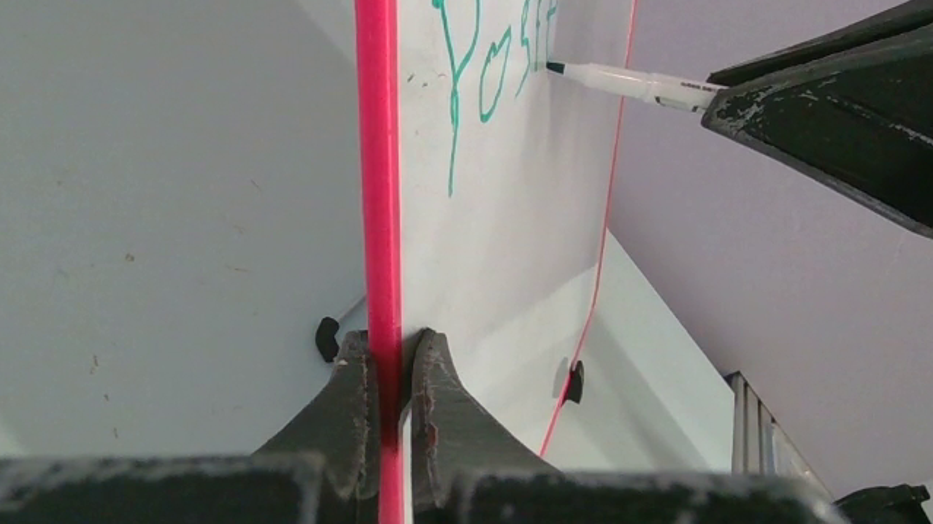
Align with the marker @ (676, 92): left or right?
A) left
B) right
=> B) right
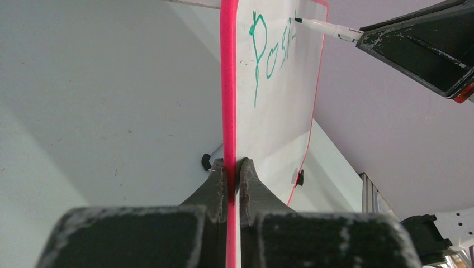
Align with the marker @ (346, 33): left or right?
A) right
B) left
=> A) right
